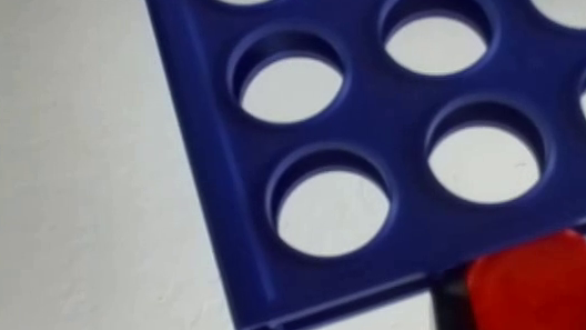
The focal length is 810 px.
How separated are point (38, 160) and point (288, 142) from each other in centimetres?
19.8

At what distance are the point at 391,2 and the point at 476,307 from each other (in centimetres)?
7.1

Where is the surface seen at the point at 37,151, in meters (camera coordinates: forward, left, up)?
(0.343, 0.101, 0.005)

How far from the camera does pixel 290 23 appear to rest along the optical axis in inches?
7.17

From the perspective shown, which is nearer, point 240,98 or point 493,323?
point 493,323

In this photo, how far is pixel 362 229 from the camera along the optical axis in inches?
14.56

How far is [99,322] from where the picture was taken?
31.6cm

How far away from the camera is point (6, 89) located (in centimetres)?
35.2

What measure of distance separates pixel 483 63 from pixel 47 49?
24.0cm

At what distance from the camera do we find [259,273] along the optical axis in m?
0.157

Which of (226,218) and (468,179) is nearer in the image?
(226,218)

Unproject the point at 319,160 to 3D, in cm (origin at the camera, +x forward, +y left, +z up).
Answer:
(17.3, -0.6, 0.1)

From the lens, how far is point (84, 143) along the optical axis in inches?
13.75

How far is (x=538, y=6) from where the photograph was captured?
0.187m

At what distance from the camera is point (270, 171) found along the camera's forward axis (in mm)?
166

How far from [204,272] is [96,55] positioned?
0.108m

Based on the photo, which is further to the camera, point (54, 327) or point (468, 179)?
point (468, 179)
